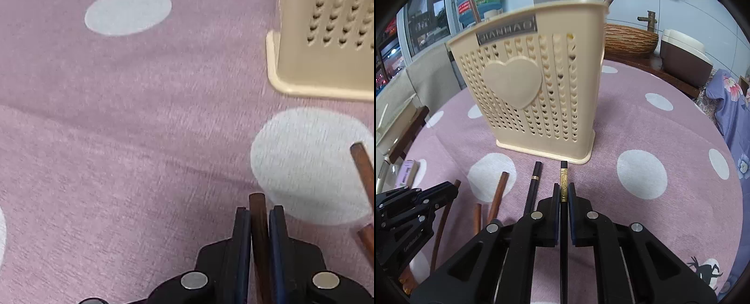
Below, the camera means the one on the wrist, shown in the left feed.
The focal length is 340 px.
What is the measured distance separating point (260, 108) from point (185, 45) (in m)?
0.071

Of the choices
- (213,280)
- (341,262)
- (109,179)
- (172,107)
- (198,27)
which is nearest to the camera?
(213,280)

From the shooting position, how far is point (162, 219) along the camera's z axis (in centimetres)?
14.6

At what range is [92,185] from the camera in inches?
6.21

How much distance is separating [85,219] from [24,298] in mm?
49

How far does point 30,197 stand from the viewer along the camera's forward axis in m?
0.156

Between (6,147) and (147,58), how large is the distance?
0.104 metres

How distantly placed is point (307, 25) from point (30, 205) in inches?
6.37

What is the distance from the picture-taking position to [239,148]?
16.3cm

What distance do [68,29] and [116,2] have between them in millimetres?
46

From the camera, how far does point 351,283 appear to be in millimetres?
69

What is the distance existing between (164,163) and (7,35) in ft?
0.632

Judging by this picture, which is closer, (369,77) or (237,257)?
(237,257)

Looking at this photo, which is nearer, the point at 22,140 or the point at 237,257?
the point at 237,257

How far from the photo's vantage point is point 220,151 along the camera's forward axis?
0.163m

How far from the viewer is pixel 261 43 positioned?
8.22 inches

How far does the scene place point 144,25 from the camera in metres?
0.228

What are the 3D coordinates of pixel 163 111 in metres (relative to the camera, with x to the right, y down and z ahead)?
(-0.013, -0.022, 0.180)

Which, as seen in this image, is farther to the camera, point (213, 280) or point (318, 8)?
point (318, 8)

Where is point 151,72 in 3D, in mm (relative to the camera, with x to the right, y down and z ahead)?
(-23, -47, 198)

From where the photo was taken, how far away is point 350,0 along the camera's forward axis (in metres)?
0.126

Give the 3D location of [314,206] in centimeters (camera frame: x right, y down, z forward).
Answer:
(5.7, 2.5, 14.2)

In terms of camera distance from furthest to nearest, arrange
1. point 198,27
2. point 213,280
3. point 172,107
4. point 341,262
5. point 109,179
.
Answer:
point 198,27 → point 172,107 → point 109,179 → point 341,262 → point 213,280
